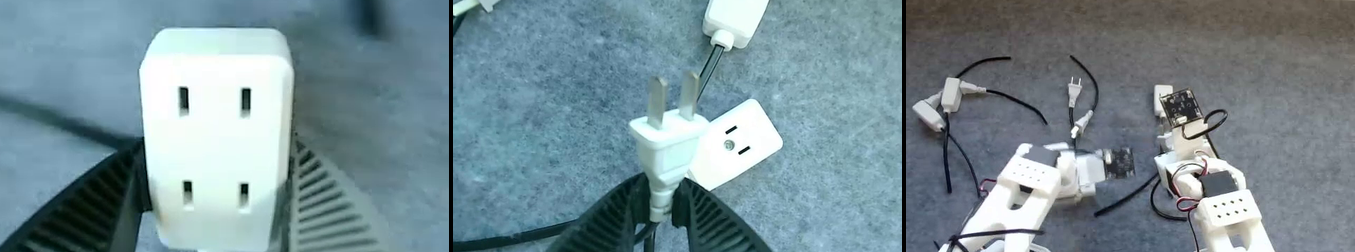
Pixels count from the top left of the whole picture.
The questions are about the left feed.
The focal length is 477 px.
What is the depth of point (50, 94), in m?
0.137
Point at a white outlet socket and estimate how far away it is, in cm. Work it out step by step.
Pixel: (215, 133)
Endpoints: (144, 142), (289, 145)
Apparent size = √((289 - 144)² + (145 - 142)²) = 145 px
True size ≈ 3.3 cm
Distance = focal length · true size / apparent size = 477 · 3.3 / 145 = 10.9 cm
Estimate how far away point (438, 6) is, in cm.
11.0
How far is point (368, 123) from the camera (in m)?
0.124
